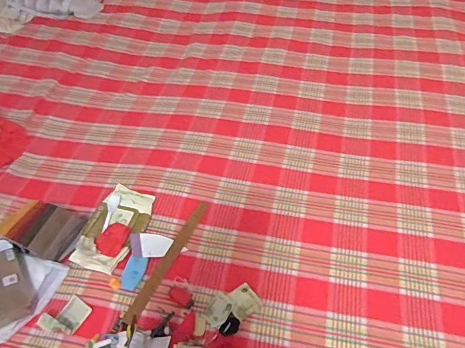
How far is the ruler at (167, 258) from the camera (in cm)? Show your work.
Opposite edges: (205, 202), (125, 325)
Physical span ≈ 33.1 cm
Span in the image = sqrt((205 - 125)^2 + (325 - 202)^2) = 147 px
Focal length ≈ 400 px
Depth = focal length * physical span / span in the image = 400 * 33.1 / 147 = 90.1 cm
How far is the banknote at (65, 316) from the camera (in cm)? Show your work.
Opposite edges: (79, 296), (47, 331)
Physical span ≈ 9.4 cm
Span in the image = sqrt((79 - 47)^2 + (331 - 296)^2) = 47 px
Depth = focal length * physical span / span in the image = 400 * 9.4 / 47 = 80.0 cm
